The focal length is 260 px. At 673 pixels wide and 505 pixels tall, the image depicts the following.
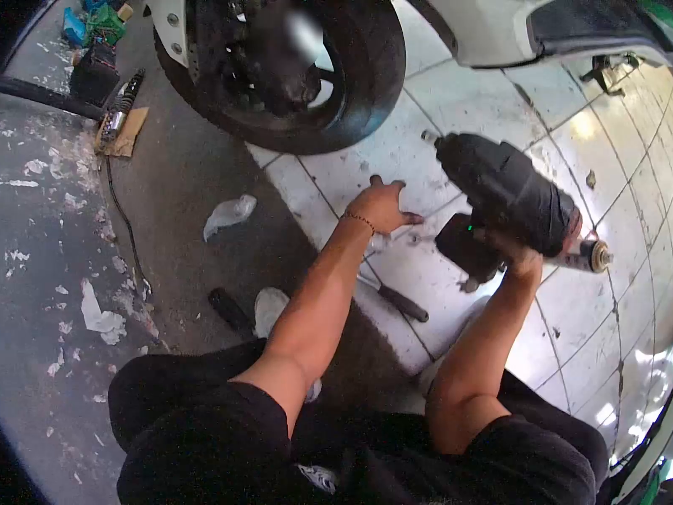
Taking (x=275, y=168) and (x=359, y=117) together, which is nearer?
(x=359, y=117)

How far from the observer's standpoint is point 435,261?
52.5 centimetres

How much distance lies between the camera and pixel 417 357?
543 millimetres

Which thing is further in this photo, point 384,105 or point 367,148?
point 367,148

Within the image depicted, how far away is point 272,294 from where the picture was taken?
542 mm

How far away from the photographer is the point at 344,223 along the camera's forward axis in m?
0.37

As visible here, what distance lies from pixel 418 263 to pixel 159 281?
2.308 ft

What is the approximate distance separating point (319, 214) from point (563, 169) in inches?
26.15

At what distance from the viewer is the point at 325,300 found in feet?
1.06

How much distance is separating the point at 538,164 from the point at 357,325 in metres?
0.60

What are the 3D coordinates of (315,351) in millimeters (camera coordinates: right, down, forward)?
(-27, 126, 313)

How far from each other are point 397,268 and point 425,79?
463 mm

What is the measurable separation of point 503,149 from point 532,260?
135mm

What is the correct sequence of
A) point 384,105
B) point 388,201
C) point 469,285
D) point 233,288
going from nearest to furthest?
point 384,105 → point 388,201 → point 469,285 → point 233,288

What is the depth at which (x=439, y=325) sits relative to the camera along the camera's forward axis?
1.741 feet

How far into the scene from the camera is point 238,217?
53.8 centimetres

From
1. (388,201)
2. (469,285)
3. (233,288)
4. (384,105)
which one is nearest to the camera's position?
(384,105)

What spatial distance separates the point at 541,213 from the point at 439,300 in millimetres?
387

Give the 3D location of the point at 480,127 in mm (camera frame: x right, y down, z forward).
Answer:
(333, -296, 488)

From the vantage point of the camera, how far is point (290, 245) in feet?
1.82

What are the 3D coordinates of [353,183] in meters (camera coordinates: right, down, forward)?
(0.034, -0.146, 0.542)

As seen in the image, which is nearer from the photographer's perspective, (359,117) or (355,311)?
(359,117)

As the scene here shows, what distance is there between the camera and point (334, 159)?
1.771 feet
